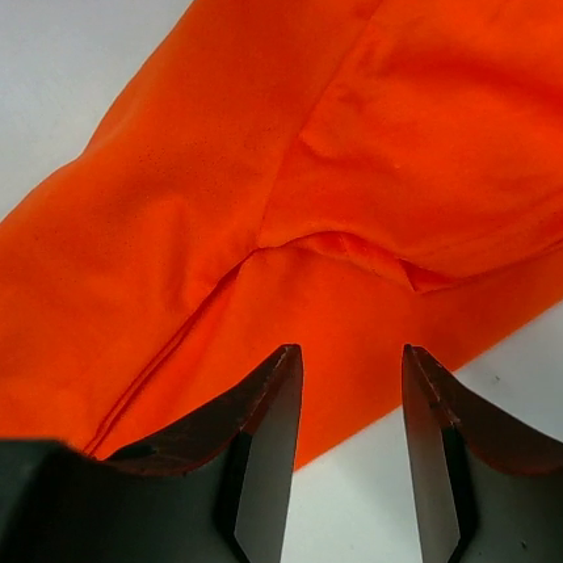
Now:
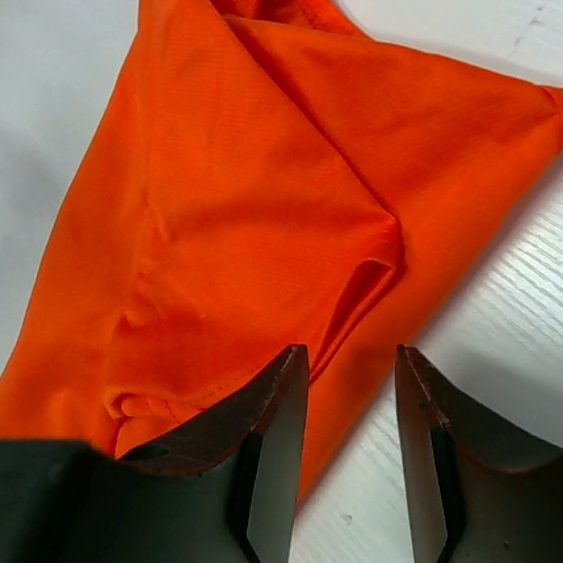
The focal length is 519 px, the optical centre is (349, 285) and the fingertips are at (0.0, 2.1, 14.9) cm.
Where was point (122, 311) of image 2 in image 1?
[299, 131]
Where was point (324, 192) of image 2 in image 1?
out of view
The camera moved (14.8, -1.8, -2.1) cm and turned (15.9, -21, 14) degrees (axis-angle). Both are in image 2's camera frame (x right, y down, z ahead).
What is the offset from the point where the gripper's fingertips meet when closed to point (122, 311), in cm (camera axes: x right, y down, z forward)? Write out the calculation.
In image 1: (299, 131)
Lens distortion: small
Corrected for the turn = (299, 131) rotated by (-15.9, 21, -14) degrees = (472, 271)
Disparity in x = 472 − 122 = 350 px
Pixels from centre = 472 − 349 = 123 px
Depth = (focal length × move right − pixels from centre × move ahead) ÷ disparity = (519 × 14.8 − 123 × (-2.1)) ÷ 350 = (7681.2 − (-258.3)) ÷ 350 = 7939.5 ÷ 350 = 22.7 cm
Right of the camera = (x − centre x) × depth ÷ focal length = (122 − 349) × 22.7 ÷ 519 = -9.9 cm
Down from the camera = (y − centre y) × depth ÷ focal length = (311 − 285) × 22.7 ÷ 519 = 1.1 cm
Offset = (right, down, depth) − fingertips = (-9.9, 1.1, 22.7) − (0.0, 2.1, 14.9) = (-9.9, -1.0, 7.8) cm
Between the fingers? no
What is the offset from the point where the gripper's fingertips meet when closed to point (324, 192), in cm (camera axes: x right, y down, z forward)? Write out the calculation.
In image 1: out of view, so can't triangulate
Depth by eye ≈ 18.0 cm
Right of the camera = (x − centre x) × depth ÷ focal length = (324 − 349) × 18.0 ÷ 519 = -0.9 cm
Down from the camera = (y − centre y) × depth ÷ focal length = (192 − 285) × 18.0 ÷ 519 = -3.2 cm
Offset = (right, down, depth) − fingertips = (-0.9, -3.2, 18.0) − (0.0, 2.1, 14.9) = (-0.9, -5.3, 3.1) cm
Between the fingers? no
